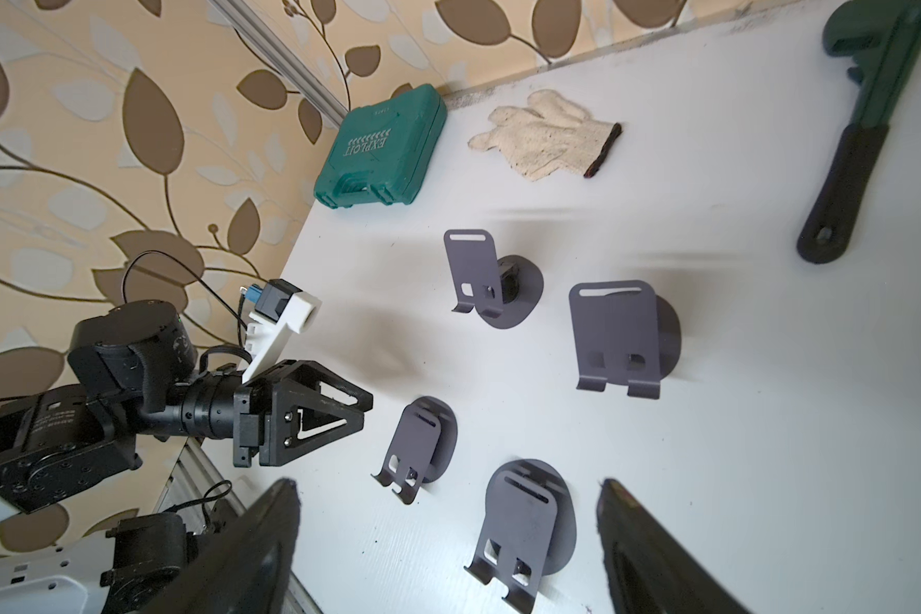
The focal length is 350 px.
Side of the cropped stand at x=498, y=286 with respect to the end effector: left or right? Right for the cropped stand at x=498, y=286.
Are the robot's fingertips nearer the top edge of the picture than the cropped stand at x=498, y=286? No.
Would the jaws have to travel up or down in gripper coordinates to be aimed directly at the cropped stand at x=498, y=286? Move the gripper down.
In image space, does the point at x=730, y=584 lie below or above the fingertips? In the 2D image, the point at x=730, y=584 is below the fingertips.
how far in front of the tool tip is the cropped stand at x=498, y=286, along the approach 25.1 cm or so.
